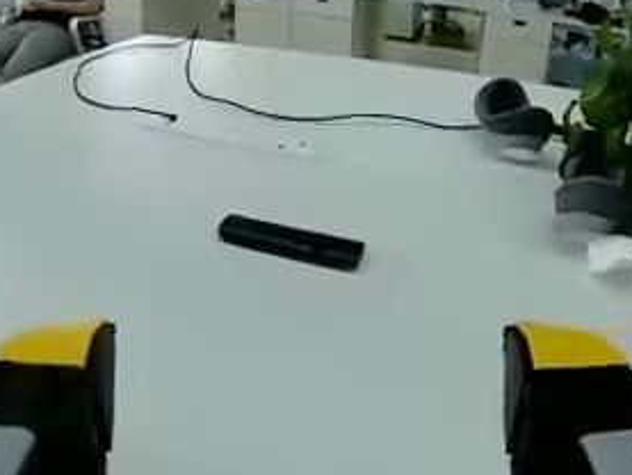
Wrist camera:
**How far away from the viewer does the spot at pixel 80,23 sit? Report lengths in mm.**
1952 millimetres

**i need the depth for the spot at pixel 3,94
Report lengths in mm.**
819 millimetres

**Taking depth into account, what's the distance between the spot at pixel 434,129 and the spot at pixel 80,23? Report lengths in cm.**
195.2 centimetres

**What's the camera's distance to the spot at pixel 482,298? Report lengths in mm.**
444 millimetres

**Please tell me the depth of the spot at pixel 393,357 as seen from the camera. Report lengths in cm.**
38.5 centimetres

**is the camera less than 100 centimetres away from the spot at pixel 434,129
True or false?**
true

